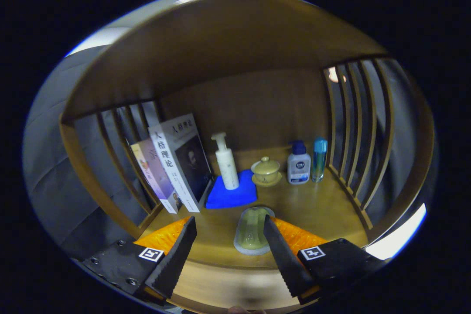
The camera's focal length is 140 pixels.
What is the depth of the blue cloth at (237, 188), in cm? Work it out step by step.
Physical span ≈ 12.7 cm
Edges: (209, 194), (255, 185)
Span in pixels = √((255 - 209)² + (194 - 185)²) = 47 px
Depth = focal length · physical span / span in pixels = 140 · 12.7 / 47 = 37.8 cm
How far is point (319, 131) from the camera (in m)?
0.366
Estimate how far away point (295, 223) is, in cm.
25.6
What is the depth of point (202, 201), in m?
0.369
